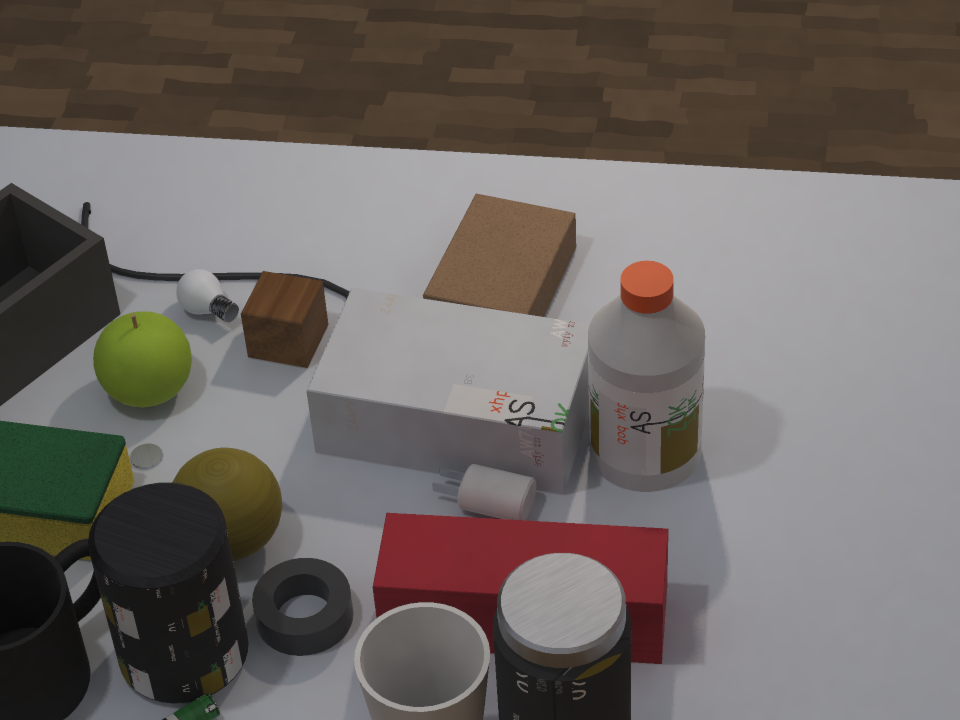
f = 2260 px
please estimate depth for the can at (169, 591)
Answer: The can at (169, 591) sits about 1.19 m away.
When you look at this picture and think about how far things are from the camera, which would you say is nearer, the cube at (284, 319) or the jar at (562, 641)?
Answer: The jar, it seems.
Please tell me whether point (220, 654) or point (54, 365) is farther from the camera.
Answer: It would be point (54, 365).
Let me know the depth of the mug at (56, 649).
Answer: Its depth is about 1.22 m.
